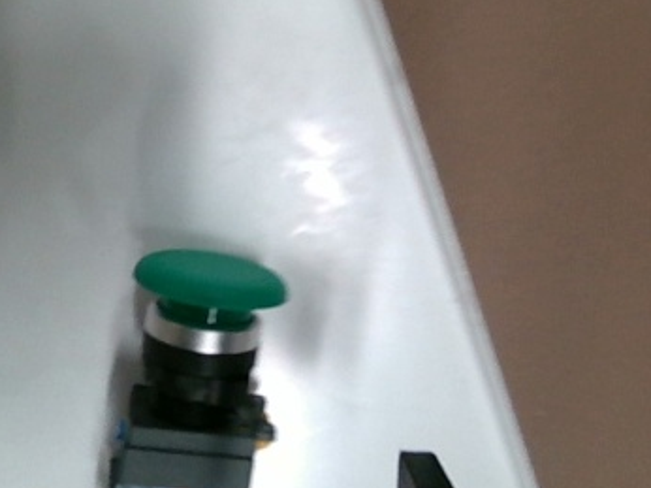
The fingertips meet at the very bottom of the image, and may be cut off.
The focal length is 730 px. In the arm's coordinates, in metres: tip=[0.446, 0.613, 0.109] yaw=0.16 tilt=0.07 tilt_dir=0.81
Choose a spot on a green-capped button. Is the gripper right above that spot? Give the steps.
Green-capped button: pixel (206, 289)
Going straight down, the gripper lands at: (189, 411)
Offset right in the picture ≈ 0.005 m
Offset up in the picture ≈ 0.034 m
Picture right, in the arm's axes = (cos(yaw), sin(yaw)) = (cos(0.16), sin(0.16)) = (0.987, 0.159)
Picture up, in the arm's axes = (-sin(yaw), cos(yaw)) = (-0.159, 0.987)
Move = offset right · picture right + offset up · picture up = 0.005 · (0.987, 0.159) + 0.034 · (-0.159, 0.987) = (0.000, 0.034) m
Goal = tip + move = (0.446, 0.613) + (0.000, 0.034) = (0.446, 0.647) m
Distance to move = √(0.000² + 0.034²) = 0.034 m
Lined up (within 0.02 m)? 0.034 ≥ 0.02, so no
